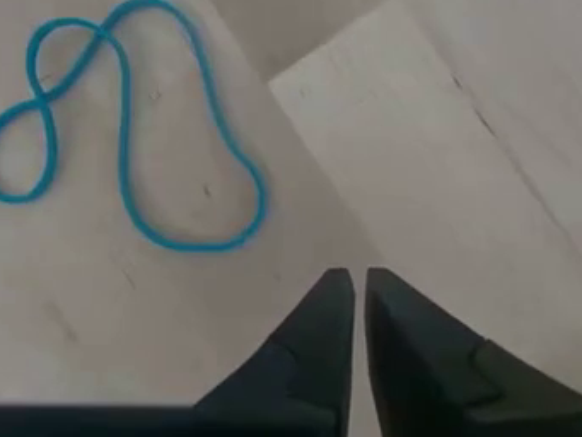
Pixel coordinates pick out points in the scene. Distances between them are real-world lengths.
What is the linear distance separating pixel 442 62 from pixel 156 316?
0.374 feet

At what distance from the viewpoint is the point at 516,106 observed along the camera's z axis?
0.156m

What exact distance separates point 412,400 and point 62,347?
13.6 cm

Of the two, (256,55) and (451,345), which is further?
(256,55)

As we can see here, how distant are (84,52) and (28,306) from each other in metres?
0.082

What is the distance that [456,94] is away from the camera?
15.7cm

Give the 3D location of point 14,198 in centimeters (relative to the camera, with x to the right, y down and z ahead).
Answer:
(-8.6, -0.6, 17.3)

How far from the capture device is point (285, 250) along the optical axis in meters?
0.166

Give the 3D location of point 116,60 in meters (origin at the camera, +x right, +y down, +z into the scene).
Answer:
(-0.052, -0.047, 0.167)

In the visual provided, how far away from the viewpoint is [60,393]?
0.587 ft

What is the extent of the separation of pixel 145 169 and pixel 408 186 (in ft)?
0.258

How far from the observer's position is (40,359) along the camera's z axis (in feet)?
0.586

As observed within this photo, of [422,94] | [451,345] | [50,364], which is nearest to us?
[451,345]

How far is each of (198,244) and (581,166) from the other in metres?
0.112

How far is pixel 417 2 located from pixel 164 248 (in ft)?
0.338

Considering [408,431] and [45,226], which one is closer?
[408,431]

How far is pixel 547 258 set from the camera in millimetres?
158

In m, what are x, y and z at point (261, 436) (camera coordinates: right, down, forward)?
(-0.002, 0.013, 0.035)

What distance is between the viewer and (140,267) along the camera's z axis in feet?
0.564

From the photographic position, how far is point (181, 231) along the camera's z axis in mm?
169

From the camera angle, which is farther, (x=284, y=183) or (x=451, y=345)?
(x=284, y=183)

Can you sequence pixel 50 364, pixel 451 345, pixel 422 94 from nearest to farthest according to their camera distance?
pixel 451 345 → pixel 422 94 → pixel 50 364

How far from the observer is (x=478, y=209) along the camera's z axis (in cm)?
15.9
